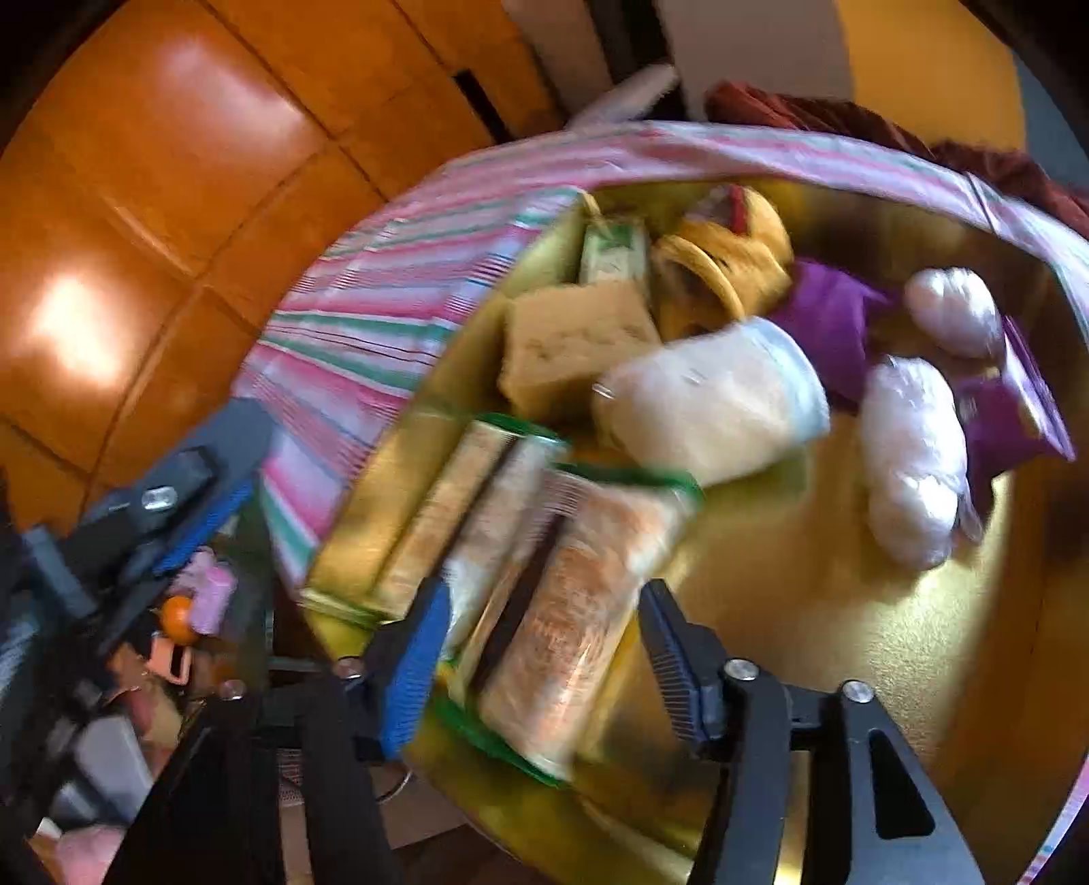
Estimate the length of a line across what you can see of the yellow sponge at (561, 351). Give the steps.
True size ≈ 6.9 cm
Opposite edges: (501, 372), (652, 321)
Size in the image = √((652 − 501)² + (372 − 321)²) = 159 px
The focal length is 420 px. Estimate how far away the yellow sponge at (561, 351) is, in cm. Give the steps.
Distance = focal length × true size / size in the image = 420 × 6.9 / 159 = 18.2 cm
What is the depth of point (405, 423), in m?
0.174
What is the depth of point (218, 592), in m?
0.280
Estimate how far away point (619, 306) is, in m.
0.173
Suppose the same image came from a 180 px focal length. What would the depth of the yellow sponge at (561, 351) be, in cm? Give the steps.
Distance = focal length × true size / size in the image = 180 × 6.9 / 159 = 7.8 cm
